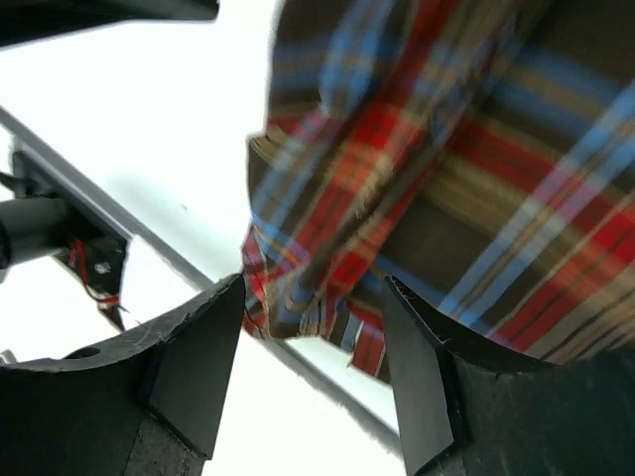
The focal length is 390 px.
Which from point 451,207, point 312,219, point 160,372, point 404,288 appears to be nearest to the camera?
point 160,372

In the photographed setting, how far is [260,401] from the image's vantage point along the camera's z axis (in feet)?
1.06

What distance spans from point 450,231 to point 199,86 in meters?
0.19

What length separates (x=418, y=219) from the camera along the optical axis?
19.9 centimetres

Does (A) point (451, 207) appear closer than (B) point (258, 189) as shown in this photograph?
Yes

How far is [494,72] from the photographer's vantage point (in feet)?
0.53

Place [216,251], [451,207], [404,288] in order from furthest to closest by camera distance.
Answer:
[216,251] > [451,207] > [404,288]

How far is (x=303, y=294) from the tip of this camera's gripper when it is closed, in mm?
61

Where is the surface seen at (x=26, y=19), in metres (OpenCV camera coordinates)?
(-0.089, -0.064, 0.114)

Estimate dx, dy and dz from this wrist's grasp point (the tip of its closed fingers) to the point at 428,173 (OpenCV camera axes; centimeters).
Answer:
(5.4, -4.9, 3.6)

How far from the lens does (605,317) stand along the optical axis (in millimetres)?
169

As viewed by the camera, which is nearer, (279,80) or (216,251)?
(279,80)

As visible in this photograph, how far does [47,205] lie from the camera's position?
381 millimetres

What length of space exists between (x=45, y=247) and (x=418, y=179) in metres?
0.37

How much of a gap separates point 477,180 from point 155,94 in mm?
238

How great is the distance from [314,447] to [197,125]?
258 mm

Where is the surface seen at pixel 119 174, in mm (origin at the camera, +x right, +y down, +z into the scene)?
(-182, -54, 340)

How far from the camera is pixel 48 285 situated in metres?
0.50

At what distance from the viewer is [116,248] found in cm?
36.7

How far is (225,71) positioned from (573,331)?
9.51 inches

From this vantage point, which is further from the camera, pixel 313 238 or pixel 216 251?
pixel 216 251

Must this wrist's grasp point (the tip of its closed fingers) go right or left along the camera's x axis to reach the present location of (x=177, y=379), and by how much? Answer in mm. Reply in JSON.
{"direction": "left", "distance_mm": 27}

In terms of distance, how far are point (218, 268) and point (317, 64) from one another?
7.25 inches

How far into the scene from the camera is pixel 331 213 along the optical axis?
0.684 feet

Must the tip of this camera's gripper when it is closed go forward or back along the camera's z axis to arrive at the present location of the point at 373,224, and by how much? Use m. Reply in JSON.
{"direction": "forward", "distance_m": 0.047}

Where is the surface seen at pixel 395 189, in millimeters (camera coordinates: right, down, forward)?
(33, -21, 185)

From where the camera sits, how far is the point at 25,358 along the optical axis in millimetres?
628
